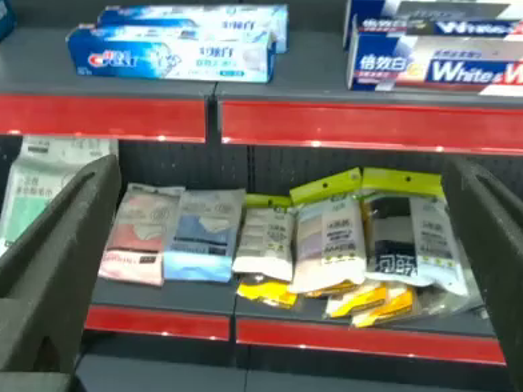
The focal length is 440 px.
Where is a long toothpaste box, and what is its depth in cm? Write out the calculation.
Position in the image: (484, 58)
Edge pixels: (492, 95), (494, 21)
Size in the image = √((494 − 492)² + (95 − 21)²) = 74 px
Real size ≈ 6.5 cm
Depth = focal length × real size ÷ size in the image = 440 × 6.5 ÷ 74 = 38.6 cm
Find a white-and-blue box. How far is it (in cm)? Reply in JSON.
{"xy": [227, 18], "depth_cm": 45.0}
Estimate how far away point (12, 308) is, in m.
0.077
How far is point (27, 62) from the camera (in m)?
0.479
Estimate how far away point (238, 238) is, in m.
0.796
